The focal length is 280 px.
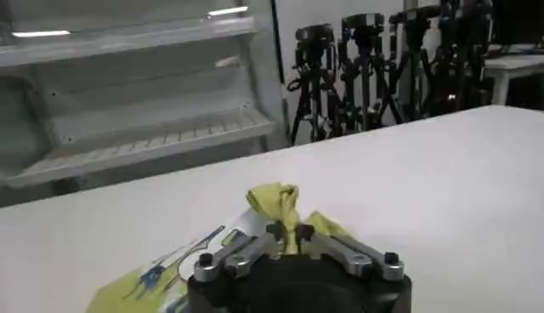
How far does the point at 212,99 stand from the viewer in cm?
134.6

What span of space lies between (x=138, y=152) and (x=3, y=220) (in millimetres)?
511

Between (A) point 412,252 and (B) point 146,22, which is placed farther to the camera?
(B) point 146,22

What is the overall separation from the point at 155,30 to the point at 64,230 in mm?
1067

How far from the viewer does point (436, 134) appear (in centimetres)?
57.1

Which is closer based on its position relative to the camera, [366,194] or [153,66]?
[366,194]

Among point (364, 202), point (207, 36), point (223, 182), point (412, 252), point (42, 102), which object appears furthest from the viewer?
point (42, 102)

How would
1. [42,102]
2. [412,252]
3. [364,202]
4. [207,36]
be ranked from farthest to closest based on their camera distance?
[42,102]
[207,36]
[364,202]
[412,252]

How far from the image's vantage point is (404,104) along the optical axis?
1.523 m

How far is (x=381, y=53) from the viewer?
4.552ft

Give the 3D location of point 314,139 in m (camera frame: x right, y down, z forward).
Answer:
(0.181, -0.089, 1.235)

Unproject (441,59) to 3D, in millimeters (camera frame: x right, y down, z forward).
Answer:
(747, -447, 1232)

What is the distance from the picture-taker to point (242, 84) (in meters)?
1.361

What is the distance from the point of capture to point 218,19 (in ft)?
4.191

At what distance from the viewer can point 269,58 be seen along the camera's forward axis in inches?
38.94

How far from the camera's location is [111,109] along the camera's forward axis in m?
1.240

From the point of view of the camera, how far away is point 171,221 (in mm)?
401

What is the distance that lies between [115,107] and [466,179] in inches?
51.93

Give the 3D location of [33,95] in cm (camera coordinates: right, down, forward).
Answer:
(-98.1, -26.4, 114.0)

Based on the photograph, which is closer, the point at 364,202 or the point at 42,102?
the point at 364,202

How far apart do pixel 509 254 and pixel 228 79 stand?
1254 millimetres

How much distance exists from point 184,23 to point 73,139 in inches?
28.08

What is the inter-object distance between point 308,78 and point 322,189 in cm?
92.7
